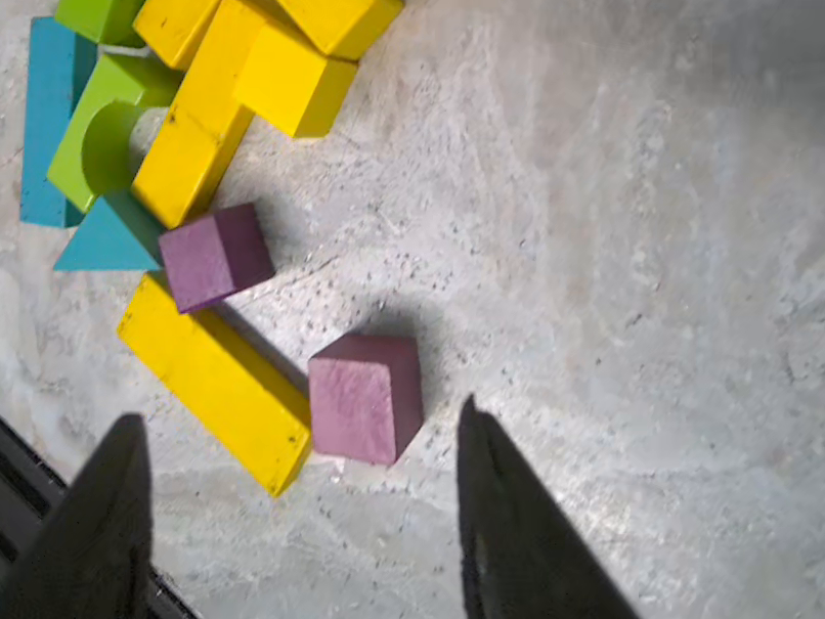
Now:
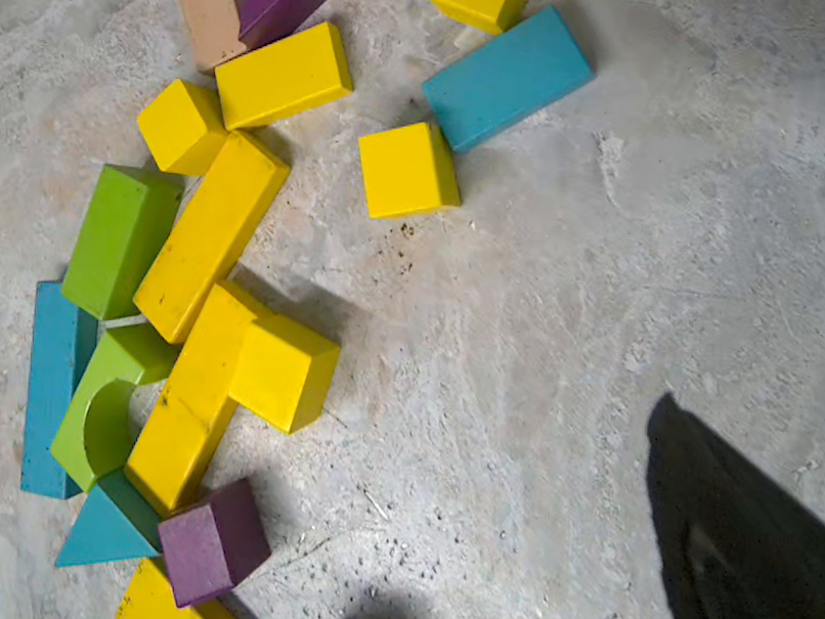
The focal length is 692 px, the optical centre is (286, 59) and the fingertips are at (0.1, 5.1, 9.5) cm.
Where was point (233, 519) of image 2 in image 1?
[237, 235]
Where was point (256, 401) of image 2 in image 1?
[267, 102]
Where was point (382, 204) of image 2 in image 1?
out of view
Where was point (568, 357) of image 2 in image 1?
[610, 62]
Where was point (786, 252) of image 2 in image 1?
out of view
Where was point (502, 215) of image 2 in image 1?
out of view
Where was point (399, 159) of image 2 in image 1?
out of view
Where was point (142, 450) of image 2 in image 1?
[146, 175]
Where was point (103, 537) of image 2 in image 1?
[102, 247]
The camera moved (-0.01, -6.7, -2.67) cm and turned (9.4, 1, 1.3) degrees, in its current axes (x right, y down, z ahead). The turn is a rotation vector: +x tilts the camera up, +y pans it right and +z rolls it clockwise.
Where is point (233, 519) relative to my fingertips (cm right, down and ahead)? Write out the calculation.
Match in image 1: (237, 235)
Lens distortion: small, but non-square pixels can throw off triangulation
Estimated depth ≈ 27.8 cm
Right of the camera ≈ -2.1 cm
Down from the camera ≈ 17.3 cm
Offset = (right, down, depth) - fingertips = (-2.1, 17.3, 27.8) - (0.1, 5.1, 9.5) = (-2.2, 12.2, 18.3) cm
Is that point where the fingertips would close? no
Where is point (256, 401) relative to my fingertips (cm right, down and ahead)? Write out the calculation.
Match in image 1: (267, 102)
Lens distortion: small, but non-square pixels can throw off triangulation
Estimated depth ≈ 27.1 cm
Right of the camera ≈ -1.2 cm
Down from the camera ≈ 12.5 cm
Offset = (right, down, depth) - fingertips = (-1.2, 12.5, 27.1) - (0.1, 5.1, 9.5) = (-1.3, 7.4, 17.6) cm
Is that point where the fingertips would close? no
